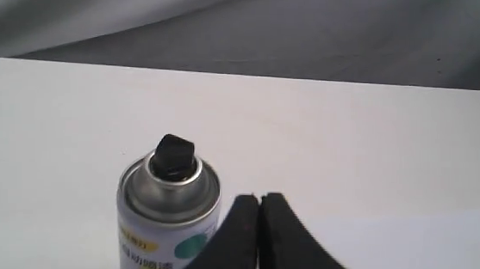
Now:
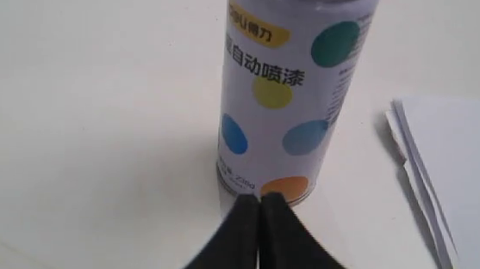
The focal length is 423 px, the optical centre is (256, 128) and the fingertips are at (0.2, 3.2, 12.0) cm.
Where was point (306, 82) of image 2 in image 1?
[174, 268]
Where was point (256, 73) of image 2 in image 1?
[139, 263]
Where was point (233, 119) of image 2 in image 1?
out of view
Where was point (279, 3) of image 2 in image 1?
[150, 229]
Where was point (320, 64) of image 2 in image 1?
[181, 258]
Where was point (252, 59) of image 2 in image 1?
[135, 256]
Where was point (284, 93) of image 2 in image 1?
out of view
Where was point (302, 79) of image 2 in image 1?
[171, 267]
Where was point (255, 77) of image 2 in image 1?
[139, 265]
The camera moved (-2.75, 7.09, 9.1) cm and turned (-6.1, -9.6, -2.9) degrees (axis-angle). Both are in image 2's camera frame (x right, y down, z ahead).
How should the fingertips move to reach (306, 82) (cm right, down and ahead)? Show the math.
Match in image 1: (174, 268)
Lens distortion: small
With the camera's turn undone = (174, 268) rotated by (6.1, 9.6, 2.9) degrees = (242, 215)
Disparity in y = 215 - 82 = 133 px
Pixels from centre = 215 - 128 = 87 px
Depth = (focal length × move down - pixels from centre × move ahead) / disparity = (423 × 7.09 - 87 × 9.1) / 133 = (2999.07 - 791.7) / 133 = 2207.37 / 133 = 16.6 cm
Right of the camera = (x - centre x) × depth / focal length = (306 - 256) × 16.6 / 423 = 2.0 cm
Down from the camera = (y - centre y) × depth / focal length = (82 - 128) × 16.6 / 423 = -1.8 cm
From the fingertips = (right, down, depth) - fingertips = (2.0, -1.8, 16.6) - (0.2, 3.2, 12.0) = (1.8, -5.0, 4.6) cm
Between the fingers? no
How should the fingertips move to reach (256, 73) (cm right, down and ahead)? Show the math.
Match in image 1: (139, 263)
Lens distortion: small
With the camera's turn undone = (139, 263) rotated by (6.1, 9.6, 2.9) degrees = (210, 207)
Disparity in y = 207 - 73 = 134 px
Pixels from centre = 207 - 128 = 79 px
Depth = (focal length × move down - pixels from centre × move ahead) / disparity = (423 × 7.09 - 79 × 9.1) / 134 = (2999.07 - 718.9) / 134 = 2280.17 / 134 = 17.0 cm
Right of the camera = (x - centre x) × depth / focal length = (256 - 256) × 17.0 / 423 = 0.0 cm
Down from the camera = (y - centre y) × depth / focal length = (73 - 128) × 17.0 / 423 = -2.2 cm
From the fingertips = (right, down, depth) - fingertips = (0.0, -2.2, 17.0) - (0.2, 3.2, 12.0) = (-0.2, -5.4, 5.0) cm
Between the fingers? no
